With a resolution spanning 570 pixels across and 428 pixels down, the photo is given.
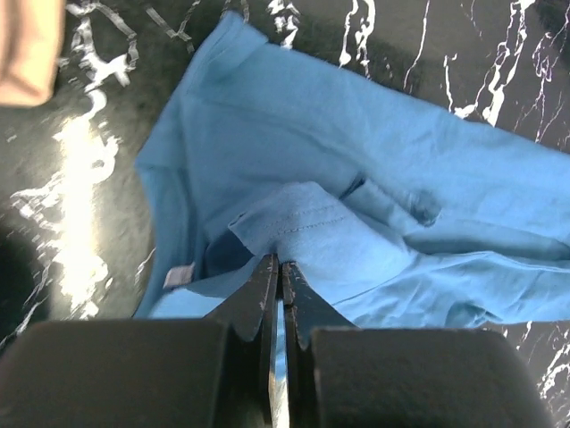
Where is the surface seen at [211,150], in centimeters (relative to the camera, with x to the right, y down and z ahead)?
(-4.3, -3.7, 20.5)

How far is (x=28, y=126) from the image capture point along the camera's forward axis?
18.3cm

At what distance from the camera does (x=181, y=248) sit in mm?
231

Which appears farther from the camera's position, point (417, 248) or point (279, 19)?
point (417, 248)

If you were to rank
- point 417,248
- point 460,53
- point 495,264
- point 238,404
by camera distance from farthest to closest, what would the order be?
1. point 495,264
2. point 417,248
3. point 460,53
4. point 238,404

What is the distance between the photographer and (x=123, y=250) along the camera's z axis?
8.89 inches

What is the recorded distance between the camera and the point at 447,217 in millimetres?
297

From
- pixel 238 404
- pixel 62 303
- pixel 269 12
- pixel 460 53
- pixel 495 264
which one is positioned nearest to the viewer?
pixel 238 404

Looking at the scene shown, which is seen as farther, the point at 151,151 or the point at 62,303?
the point at 62,303

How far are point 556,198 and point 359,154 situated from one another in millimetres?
225

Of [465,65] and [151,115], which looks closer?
[151,115]

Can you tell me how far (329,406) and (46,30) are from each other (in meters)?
0.207

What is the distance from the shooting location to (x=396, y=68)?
23.7 cm

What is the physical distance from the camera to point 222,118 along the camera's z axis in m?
0.203

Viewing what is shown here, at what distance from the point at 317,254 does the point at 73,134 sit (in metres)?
0.149

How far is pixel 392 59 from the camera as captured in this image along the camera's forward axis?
9.21 inches

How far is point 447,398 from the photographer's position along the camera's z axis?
1.15 inches

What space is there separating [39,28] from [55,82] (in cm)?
2.6

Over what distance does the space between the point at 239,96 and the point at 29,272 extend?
0.548 feet

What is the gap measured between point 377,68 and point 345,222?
0.121 meters

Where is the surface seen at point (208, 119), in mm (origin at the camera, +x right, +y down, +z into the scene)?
(-43, -54, 199)

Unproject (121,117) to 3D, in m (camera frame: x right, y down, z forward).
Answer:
(-0.092, -0.054, 0.196)

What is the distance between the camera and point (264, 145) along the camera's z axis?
217 millimetres
